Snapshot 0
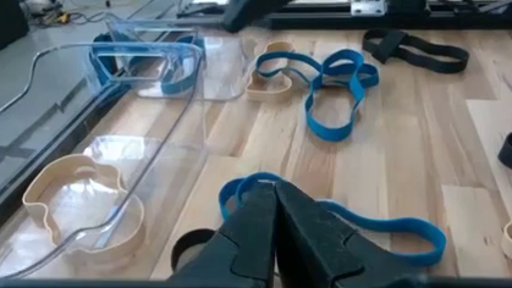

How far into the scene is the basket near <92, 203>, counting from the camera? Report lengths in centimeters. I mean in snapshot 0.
34.5

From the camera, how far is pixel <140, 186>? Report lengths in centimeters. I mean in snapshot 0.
36.2

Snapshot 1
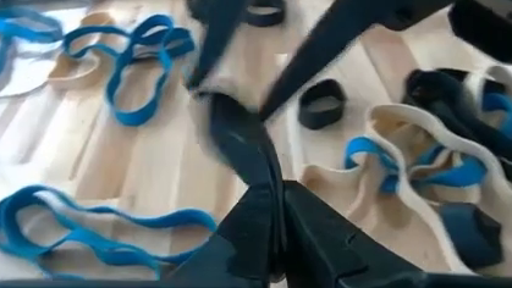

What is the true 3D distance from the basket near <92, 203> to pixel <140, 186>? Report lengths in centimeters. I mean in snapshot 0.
4.5

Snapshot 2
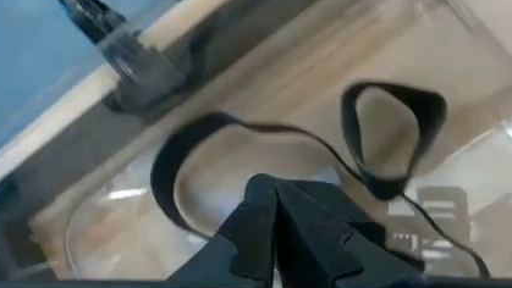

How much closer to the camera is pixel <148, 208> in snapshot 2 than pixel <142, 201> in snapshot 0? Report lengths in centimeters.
15.1

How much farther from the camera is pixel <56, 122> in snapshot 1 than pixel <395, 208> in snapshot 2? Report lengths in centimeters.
19.9

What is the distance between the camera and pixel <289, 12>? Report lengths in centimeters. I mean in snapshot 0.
66.8

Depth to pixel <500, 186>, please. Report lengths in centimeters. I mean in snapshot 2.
16.3

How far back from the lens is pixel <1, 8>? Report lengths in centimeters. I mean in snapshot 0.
302.4

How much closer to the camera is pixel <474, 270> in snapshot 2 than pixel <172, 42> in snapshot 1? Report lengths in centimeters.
26.7

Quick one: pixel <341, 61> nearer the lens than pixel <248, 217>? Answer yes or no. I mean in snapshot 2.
No

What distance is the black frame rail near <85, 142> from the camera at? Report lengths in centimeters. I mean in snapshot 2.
19.3

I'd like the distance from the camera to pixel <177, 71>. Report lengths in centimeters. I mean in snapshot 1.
40.9

